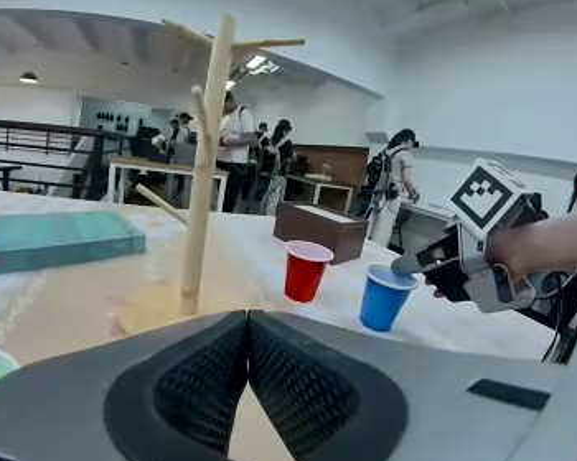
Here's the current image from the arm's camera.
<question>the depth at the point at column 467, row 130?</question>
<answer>approximately 2.80 metres</answer>
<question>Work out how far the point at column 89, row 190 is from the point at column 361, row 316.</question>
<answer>approximately 2.87 metres</answer>
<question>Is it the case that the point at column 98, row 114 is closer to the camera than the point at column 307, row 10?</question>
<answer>no</answer>
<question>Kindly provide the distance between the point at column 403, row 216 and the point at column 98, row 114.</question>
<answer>approximately 5.61 metres</answer>
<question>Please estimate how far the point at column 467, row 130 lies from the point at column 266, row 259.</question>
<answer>approximately 3.53 metres</answer>
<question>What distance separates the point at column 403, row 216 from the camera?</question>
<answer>approximately 3.75 metres</answer>
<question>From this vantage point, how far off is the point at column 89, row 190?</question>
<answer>approximately 2.13 metres</answer>
